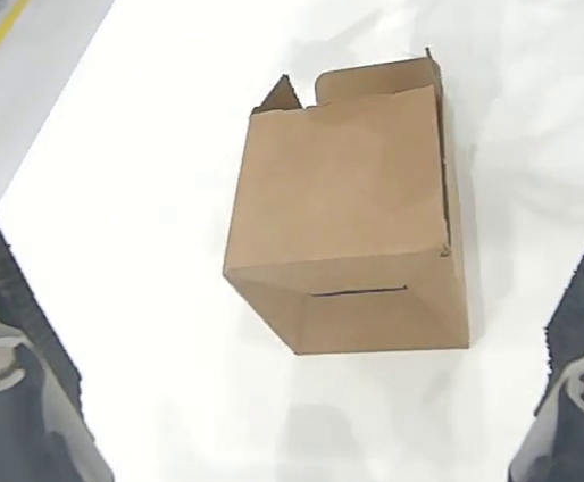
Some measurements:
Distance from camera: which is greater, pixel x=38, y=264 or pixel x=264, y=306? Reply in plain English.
Of pixel x=38, y=264 and pixel x=264, y=306, the one with the larger depth is pixel x=38, y=264.
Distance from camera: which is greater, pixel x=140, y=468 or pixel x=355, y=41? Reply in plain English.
Of pixel x=140, y=468 and pixel x=355, y=41, the one with the larger depth is pixel x=355, y=41.
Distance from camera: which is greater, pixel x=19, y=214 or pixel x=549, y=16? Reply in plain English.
Of pixel x=19, y=214 and pixel x=549, y=16, the one with the larger depth is pixel x=19, y=214.
